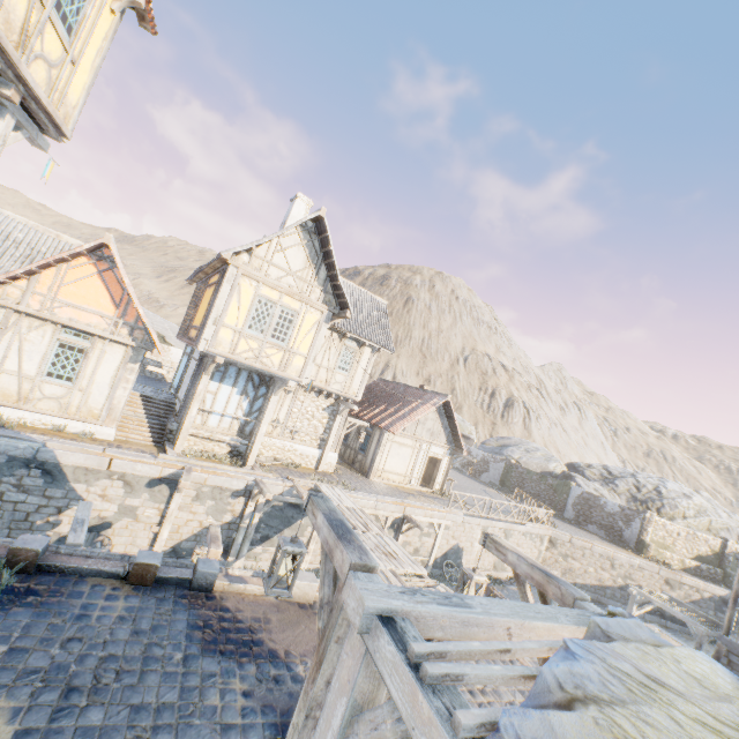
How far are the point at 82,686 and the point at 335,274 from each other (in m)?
12.1

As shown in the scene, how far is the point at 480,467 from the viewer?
40062mm

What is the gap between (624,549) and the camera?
2733cm

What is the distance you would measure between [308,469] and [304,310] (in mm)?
8442

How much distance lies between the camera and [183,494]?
1220 centimetres

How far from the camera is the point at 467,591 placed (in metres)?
5.03

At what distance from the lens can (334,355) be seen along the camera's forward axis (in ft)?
60.1

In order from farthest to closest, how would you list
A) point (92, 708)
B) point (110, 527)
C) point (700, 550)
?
point (700, 550) > point (110, 527) > point (92, 708)

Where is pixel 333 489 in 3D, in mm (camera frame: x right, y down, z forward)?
(-1515, 4978, 15391)

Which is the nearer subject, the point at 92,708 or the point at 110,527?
the point at 92,708

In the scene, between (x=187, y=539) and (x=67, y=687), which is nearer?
(x=67, y=687)

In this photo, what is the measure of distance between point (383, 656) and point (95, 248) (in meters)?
13.9

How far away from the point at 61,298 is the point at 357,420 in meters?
13.4

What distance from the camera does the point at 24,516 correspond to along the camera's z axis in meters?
10.4

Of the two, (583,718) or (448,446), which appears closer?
(583,718)

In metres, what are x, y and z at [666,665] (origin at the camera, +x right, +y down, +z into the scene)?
(2.18, 2.18, 2.71)

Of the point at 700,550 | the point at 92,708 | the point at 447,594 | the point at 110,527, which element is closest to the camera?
the point at 447,594

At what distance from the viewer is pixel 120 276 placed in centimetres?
1232

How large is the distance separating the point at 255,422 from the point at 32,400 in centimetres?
709

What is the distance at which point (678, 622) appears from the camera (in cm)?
2408

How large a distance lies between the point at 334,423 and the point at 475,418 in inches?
2005

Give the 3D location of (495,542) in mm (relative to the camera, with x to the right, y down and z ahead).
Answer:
(1730, 2361, 5055)

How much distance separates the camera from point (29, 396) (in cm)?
1157
